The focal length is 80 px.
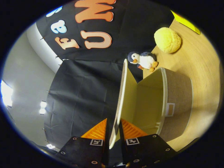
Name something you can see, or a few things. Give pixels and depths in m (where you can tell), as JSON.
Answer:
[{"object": "wooden bench", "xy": [201, 65]}, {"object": "storage box", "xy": [176, 97], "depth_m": 0.140}, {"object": "toy penguin", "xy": [143, 60], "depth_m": 0.470}]

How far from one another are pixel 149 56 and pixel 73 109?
1005 mm

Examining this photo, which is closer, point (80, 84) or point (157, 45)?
point (157, 45)

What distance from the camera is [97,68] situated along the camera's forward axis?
1.072m

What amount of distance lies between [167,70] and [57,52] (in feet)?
5.202

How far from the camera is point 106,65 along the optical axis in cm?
107.5

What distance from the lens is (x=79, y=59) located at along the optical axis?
1189 millimetres

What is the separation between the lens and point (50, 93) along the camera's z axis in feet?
3.035

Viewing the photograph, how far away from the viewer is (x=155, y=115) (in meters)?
0.306

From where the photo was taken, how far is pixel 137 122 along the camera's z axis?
0.944 feet

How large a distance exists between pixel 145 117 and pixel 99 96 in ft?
2.199

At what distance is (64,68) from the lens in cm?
115.1

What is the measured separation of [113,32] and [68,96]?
998 millimetres

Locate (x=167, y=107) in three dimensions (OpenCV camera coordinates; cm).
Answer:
(12.2, 5.8, 13.1)

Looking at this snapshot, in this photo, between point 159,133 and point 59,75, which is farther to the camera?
point 59,75

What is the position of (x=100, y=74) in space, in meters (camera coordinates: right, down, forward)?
(-0.163, -0.143, 1.044)

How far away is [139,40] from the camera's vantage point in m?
0.557

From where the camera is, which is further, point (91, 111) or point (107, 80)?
point (107, 80)
